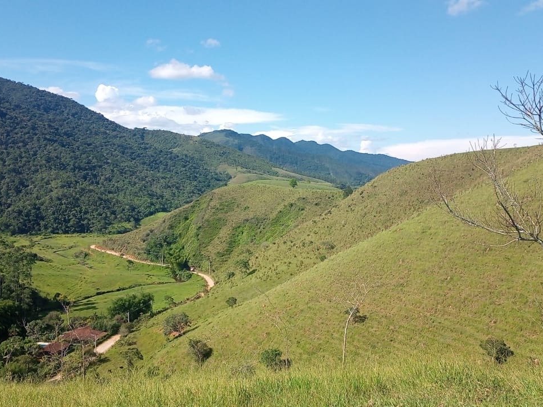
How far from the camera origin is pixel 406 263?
3242cm

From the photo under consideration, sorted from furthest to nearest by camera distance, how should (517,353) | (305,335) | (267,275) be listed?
(267,275)
(305,335)
(517,353)

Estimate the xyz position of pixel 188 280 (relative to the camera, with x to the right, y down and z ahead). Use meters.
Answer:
(-17.44, 15.99, 74.72)

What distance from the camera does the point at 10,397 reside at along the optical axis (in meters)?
5.57

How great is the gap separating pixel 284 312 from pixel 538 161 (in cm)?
3353

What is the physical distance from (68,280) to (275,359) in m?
63.5

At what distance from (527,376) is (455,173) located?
2291 inches

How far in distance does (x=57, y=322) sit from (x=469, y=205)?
154ft

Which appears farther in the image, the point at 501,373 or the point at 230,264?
the point at 230,264

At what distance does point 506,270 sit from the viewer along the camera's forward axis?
27560 mm

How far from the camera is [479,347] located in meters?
21.9

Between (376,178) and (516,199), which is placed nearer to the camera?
(516,199)

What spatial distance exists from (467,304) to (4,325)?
51.1 m

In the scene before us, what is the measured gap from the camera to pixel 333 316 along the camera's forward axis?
28.0 m

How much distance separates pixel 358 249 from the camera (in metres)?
39.0

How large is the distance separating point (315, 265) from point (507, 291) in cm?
1945

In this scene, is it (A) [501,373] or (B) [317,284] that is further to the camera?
(B) [317,284]

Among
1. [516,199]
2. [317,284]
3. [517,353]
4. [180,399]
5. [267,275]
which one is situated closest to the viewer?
[180,399]

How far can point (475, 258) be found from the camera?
98.7ft

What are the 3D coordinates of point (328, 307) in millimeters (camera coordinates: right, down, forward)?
(4489, 8318, 29495)

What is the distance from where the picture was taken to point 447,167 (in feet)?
198

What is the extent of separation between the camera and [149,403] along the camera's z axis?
4.65 metres

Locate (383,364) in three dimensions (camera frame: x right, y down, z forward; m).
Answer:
(1.97, 2.86, 6.60)
